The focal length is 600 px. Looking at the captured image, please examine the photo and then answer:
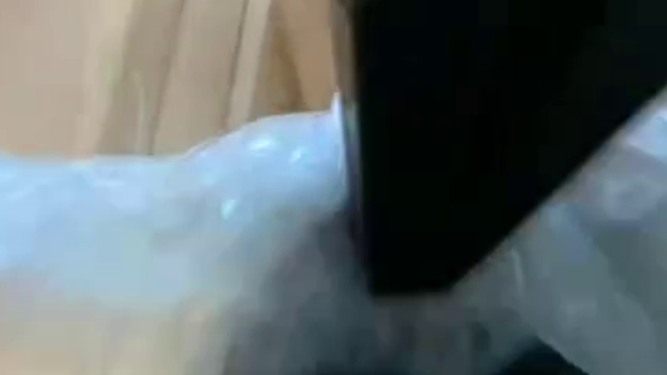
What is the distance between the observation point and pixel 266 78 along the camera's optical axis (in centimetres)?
17.5

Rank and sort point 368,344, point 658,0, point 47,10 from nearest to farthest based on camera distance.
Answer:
point 658,0, point 368,344, point 47,10

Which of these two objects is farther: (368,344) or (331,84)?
(331,84)

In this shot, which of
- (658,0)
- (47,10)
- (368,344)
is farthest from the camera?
(47,10)

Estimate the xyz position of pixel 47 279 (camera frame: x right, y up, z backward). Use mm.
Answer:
(-78, -25, -170)

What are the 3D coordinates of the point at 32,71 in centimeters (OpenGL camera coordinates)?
(-8.2, 3.2, -17.3)

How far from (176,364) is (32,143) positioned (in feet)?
0.24

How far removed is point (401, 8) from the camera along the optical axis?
0.134 ft

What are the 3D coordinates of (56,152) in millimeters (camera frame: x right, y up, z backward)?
(-76, 9, -174)

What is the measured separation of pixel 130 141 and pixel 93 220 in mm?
24

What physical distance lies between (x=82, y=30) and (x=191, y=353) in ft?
0.31

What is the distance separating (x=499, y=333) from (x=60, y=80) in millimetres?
144

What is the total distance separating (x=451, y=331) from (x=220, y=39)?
0.394 feet

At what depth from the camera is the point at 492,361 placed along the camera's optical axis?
72 millimetres

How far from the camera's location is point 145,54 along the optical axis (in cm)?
17.4

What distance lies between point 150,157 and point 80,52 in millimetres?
34

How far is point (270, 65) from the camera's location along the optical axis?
17.5 centimetres

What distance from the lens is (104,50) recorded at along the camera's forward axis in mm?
174

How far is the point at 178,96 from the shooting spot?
175mm

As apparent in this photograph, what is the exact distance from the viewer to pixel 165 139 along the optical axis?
17.5 cm

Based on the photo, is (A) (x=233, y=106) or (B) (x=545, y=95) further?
(A) (x=233, y=106)

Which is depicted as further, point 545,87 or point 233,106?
point 233,106

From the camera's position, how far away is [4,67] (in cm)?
17.3
